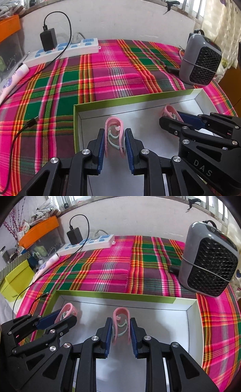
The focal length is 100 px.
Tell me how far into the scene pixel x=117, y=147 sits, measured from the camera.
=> About 10.9 centimetres
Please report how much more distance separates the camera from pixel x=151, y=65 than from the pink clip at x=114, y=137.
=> About 15.1 centimetres
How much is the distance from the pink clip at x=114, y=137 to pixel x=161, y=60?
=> About 27.7 centimetres
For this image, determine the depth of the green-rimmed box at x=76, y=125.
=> About 10.7 centimetres
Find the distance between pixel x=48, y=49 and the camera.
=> About 23.5 centimetres
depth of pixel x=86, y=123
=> About 13.7 centimetres
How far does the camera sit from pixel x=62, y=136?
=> About 12.1 centimetres
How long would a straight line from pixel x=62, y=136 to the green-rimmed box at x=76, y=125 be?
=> About 3.9 centimetres
